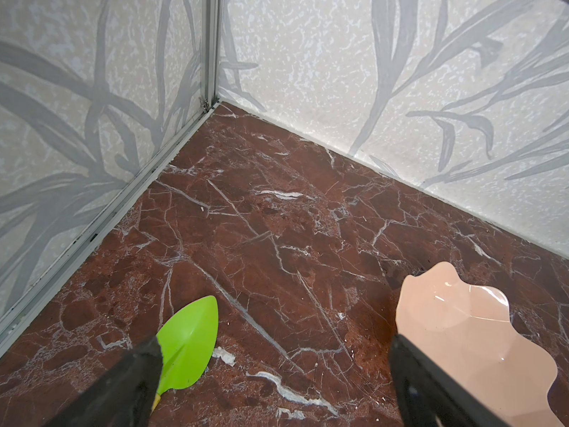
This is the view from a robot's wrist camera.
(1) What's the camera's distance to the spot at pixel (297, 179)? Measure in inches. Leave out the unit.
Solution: 20.1
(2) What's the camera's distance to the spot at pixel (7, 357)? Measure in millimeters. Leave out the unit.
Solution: 246
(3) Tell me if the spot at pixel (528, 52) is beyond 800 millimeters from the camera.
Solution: No
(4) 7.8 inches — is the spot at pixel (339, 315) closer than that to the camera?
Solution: No
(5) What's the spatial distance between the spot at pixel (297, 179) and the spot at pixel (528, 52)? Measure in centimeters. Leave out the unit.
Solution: 43.5
